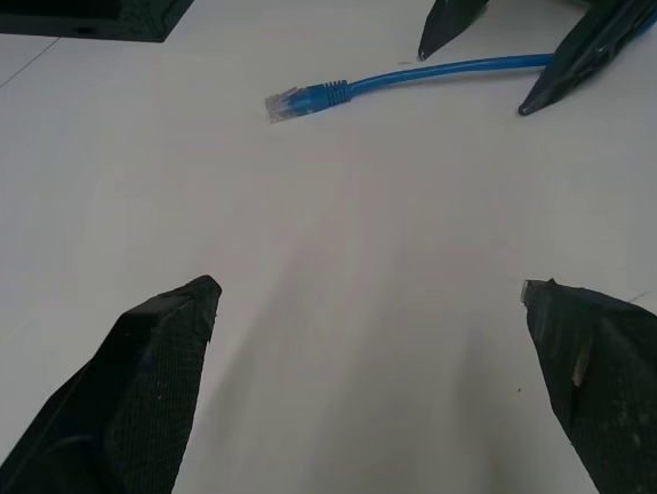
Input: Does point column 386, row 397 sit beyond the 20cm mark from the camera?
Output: no
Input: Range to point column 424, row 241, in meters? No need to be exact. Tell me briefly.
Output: The range from the camera to point column 424, row 241 is 0.16m.
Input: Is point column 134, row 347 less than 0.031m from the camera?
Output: no
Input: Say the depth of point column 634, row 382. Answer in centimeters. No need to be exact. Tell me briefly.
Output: Point column 634, row 382 has a depth from the camera of 6cm.
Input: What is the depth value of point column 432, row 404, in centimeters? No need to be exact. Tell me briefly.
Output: The distance between the lens and point column 432, row 404 is 13cm.
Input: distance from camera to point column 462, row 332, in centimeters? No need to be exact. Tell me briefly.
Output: From where the picture was taken, point column 462, row 332 is about 14cm away.
